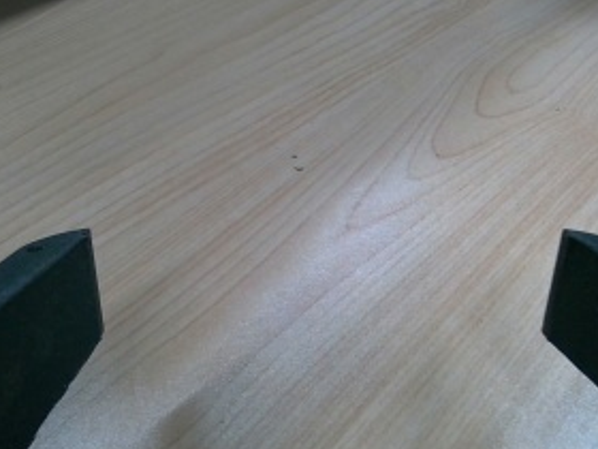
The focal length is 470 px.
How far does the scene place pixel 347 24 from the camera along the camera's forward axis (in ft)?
0.781

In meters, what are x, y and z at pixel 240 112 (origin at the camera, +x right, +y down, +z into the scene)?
(-0.025, -0.048, 0.197)

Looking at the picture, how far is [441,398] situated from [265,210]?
81 millimetres

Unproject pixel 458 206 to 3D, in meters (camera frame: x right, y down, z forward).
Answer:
(0.055, -0.006, 0.165)

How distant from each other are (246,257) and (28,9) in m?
0.217

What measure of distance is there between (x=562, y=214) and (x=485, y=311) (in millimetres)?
50

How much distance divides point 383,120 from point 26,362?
0.158 m

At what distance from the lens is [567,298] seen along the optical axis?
89mm

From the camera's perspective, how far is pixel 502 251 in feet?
0.504

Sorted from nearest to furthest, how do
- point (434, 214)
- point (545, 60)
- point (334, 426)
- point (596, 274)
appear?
point (596, 274) → point (334, 426) → point (434, 214) → point (545, 60)

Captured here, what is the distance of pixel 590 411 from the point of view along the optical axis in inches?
4.87

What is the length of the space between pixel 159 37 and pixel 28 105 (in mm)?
73

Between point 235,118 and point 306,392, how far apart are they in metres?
0.116

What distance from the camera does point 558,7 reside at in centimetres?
24.6

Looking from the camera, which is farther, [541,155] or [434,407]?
[541,155]

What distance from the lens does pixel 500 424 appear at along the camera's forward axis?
0.122 metres

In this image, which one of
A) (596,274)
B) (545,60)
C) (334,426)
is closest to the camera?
(596,274)

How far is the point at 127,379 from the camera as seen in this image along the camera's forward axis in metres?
0.128

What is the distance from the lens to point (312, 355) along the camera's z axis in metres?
0.132

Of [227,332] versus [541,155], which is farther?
[541,155]

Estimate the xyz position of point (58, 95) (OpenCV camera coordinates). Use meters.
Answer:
(-0.110, -0.059, 0.205)

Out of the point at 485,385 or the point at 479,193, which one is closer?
the point at 485,385

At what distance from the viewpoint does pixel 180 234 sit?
0.158 metres
